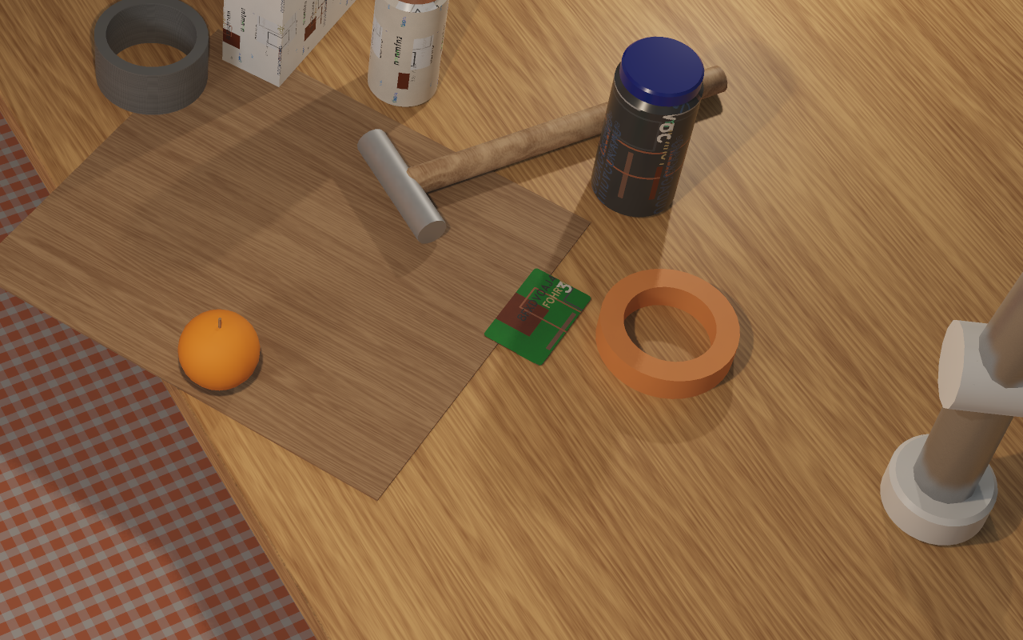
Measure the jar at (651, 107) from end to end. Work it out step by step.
Real size ~ 15.9 cm
Endpoints: (623, 213), (670, 38)
Size in pixels = sqrt((670 - 623)**2 + (213 - 38)**2) = 181 px
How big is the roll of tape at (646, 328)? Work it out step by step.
Real size ~ 11.2 cm
Endpoints: (598, 316), (735, 350)
Size in pixels = sqrt((735 - 598)**2 + (350 - 316)**2) = 141 px
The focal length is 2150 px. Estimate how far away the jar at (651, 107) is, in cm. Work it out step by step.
Depth = focal length * real size / size in pixels = 2150 * 15.9 / 181 = 188.9 cm
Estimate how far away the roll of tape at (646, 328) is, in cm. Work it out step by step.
Depth = focal length * real size / size in pixels = 2150 * 11.2 / 141 = 170.8 cm
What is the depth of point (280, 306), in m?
1.720
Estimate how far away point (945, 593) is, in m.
1.632
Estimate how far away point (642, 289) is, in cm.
174.8
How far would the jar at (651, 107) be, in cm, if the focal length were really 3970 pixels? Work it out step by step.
Depth = focal length * real size / size in pixels = 3970 * 15.9 / 181 = 348.7 cm
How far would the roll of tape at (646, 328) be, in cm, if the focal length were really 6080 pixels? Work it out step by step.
Depth = focal length * real size / size in pixels = 6080 * 11.2 / 141 = 483.0 cm
